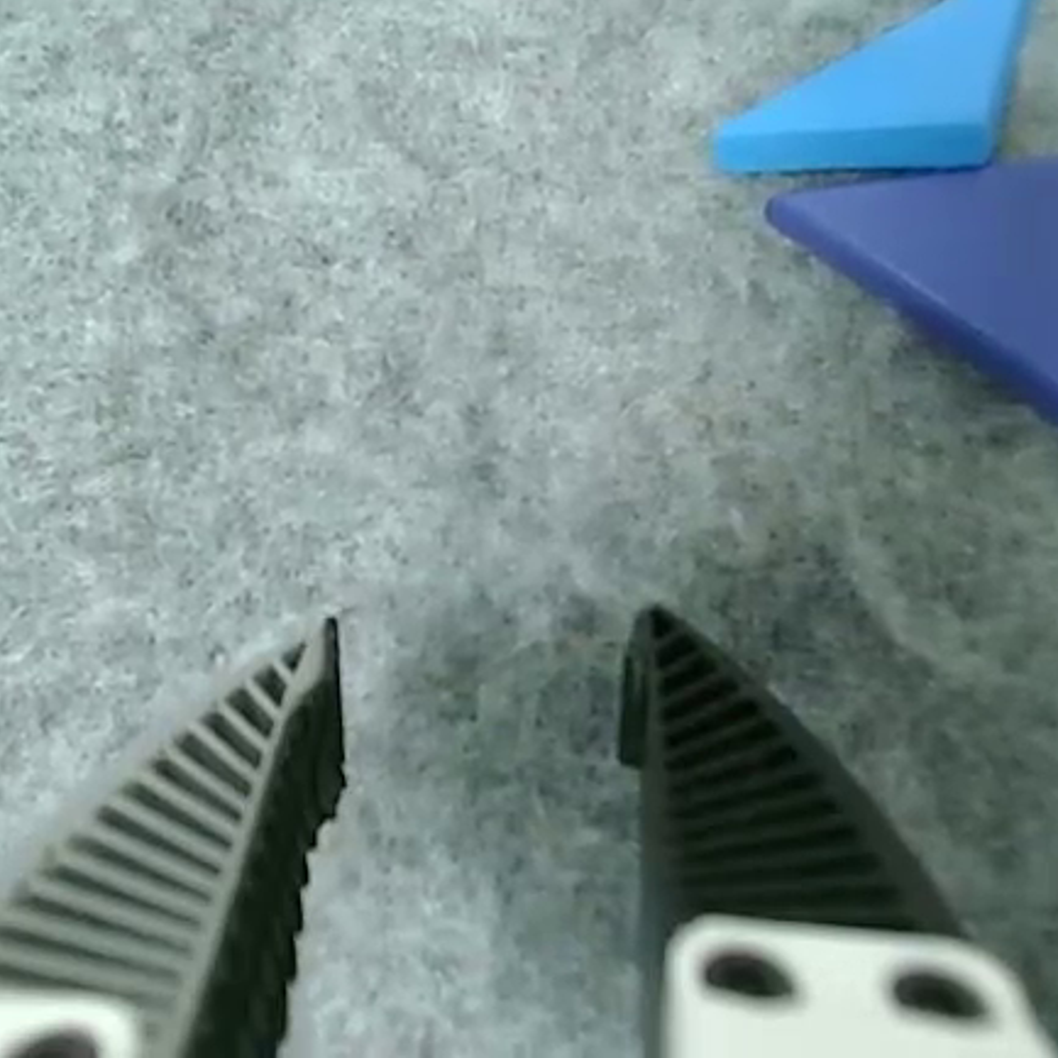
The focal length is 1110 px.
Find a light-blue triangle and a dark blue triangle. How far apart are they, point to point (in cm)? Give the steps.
Light-blue triangle: pixel (919, 98), depth ~ 13.8 cm
Dark blue triangle: pixel (1054, 269), depth ~ 13.2 cm
Offset across the image ~ 2.6 cm
Depth offset = 13.8 - 13.2 = 0.6 cm
Total distance = sqrt(offset across the image**2 + depth offset**2) = sqrt(2.6**2 + 0.6**2) = 2.7 cm
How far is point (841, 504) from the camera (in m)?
0.144
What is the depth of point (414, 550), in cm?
15.2
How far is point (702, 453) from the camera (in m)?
0.147
